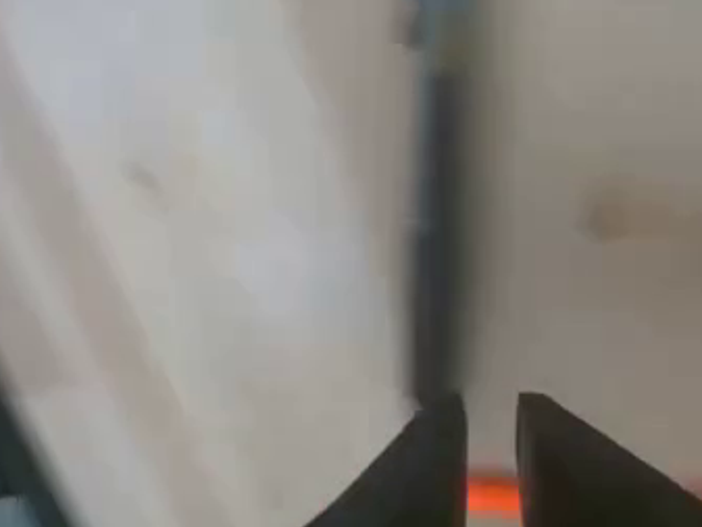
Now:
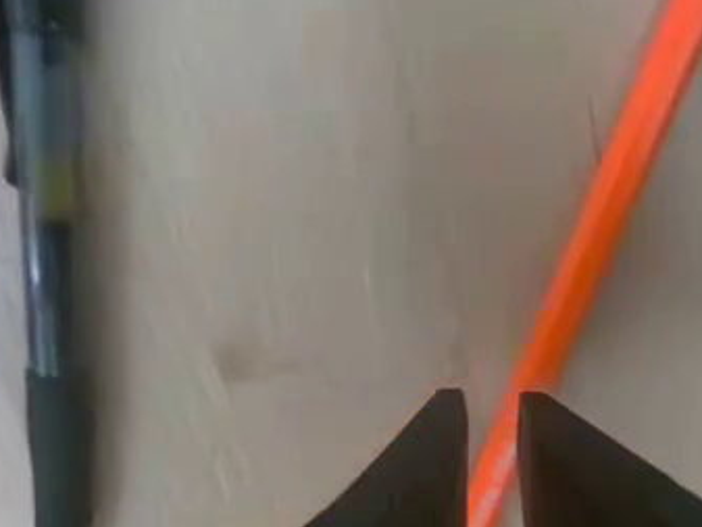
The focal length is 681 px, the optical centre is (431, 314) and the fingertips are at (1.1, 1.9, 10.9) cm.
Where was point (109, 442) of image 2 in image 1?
[465, 303]
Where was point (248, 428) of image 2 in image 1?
[603, 281]
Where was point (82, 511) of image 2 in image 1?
[439, 369]
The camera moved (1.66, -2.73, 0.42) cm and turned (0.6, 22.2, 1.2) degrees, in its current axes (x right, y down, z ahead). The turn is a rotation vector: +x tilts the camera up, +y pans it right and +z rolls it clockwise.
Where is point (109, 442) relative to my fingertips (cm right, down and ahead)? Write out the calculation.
Match in image 1: (465, 303)
Lens distortion: small
With the camera's turn undone = (465, 303) rotated by (-0.6, -22.2, -1.2) degrees = (192, 312)
Shift in y = 312 − 442 = -130 px
Pixels from centre = 312 − 314 = -2 px
Depth = (focal length × move down − pixels from centre × move ahead) / shift = (681 × (-2.73) − (-2) × 0.42) / (-130) = (-1859.13 − (-0.84)) / (-130) = -1858.29 / (-130) = 14.3 cm
Right of the camera = (x − centre x) × depth / focal length = (109 − 431) × 14.3 / 681 = -6.8 cm
Down from the camera = (y − centre y) × depth / focal length = (442 − 314) × 14.3 / 681 = 2.7 cm
Offset = (right, down, depth) − fingertips = (-6.8, 2.7, 14.3) − (1.1, 1.9, 10.9) = (-7.9, 0.8, 3.4) cm
Between the fingers? no
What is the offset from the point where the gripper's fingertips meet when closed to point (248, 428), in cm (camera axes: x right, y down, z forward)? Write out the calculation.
Match in image 1: (603, 281)
Lens distortion: small
With the camera's turn undone = (603, 281) rotated by (-0.6, -22.2, -1.2) degrees = (334, 288)
Shift in y = 288 − 428 = -140 px
Pixels from centre = 288 − 314 = -26 px
Depth = (focal length × move down − pixels from centre × move ahead) / shift = (681 × (-2.73) − (-26) × 0.42) / (-140) = (-1859.13 − (-10.92)) / (-140) = -1848.21 / (-140) = 13.2 cm
Right of the camera = (x − centre x) × depth / focal length = (248 − 431) × 13.2 / 681 = -3.5 cm
Down from the camera = (y − centre y) × depth / focal length = (428 − 314) × 13.2 / 681 = 2.2 cm
Offset = (right, down, depth) − fingertips = (-3.5, 2.2, 13.2) − (1.1, 1.9, 10.9) = (-4.6, 0.3, 2.3) cm
Between the fingers? no
